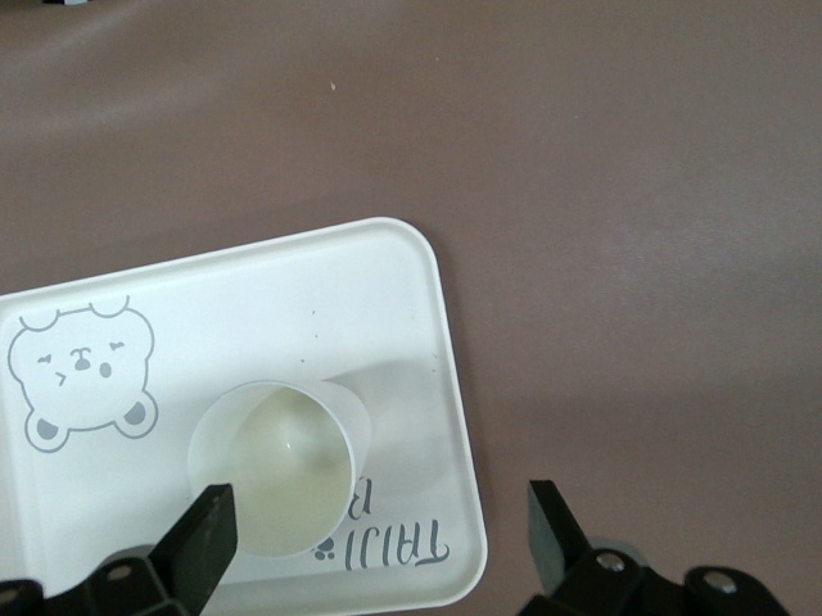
Seen from the wrist camera, should the robot steer its gripper right or left to approach the cup located at column 289, row 443? -> left
Would rotating the camera to the left push the tray located at column 118, row 359 further from the centre of view? -> no
If the hand sits mid-frame, which side of it, left or right, has less room to spare because of the tray located at column 118, row 359? -> left
Should a hand pushing the cup located at column 289, row 443 toward the gripper rest on its left side, camera's view? -> yes
